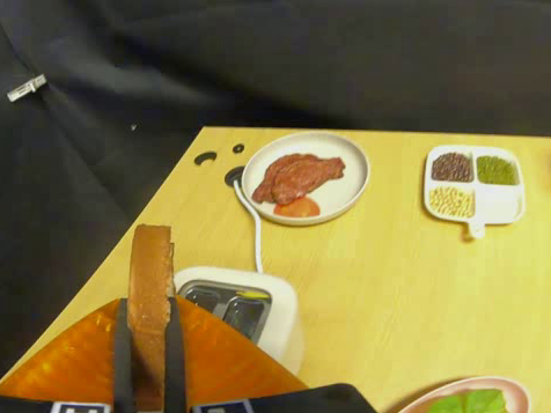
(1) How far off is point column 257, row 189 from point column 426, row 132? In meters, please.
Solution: approx 0.345 m
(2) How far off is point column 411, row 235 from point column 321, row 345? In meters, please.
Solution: approx 0.201 m
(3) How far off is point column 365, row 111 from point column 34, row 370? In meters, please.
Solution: approx 0.678 m
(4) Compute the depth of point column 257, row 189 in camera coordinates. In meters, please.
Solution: It's 0.590 m away.
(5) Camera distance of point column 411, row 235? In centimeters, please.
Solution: Estimated at 49.3 cm.
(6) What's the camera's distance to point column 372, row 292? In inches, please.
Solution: It's about 17.5 in away.
